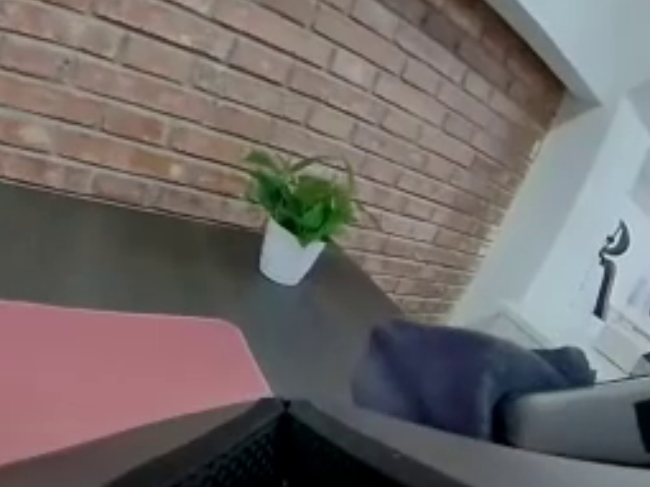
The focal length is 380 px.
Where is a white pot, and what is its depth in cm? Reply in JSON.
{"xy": [284, 258], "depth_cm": 62.0}
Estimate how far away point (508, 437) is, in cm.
14.2
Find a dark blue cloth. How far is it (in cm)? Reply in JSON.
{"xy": [437, 376], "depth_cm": 17.0}
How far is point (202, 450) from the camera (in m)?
0.07
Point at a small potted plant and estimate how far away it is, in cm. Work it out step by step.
Position in the image: (312, 210)
Endpoints: (268, 219), (350, 219)
Span in pixels = 350 - 268 = 82 px
Actual span ≈ 13.0 cm
Distance from the camera = focal length · actual span / span in pixels = 380 · 13.0 / 82 = 60.2 cm
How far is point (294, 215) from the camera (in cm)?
60.4
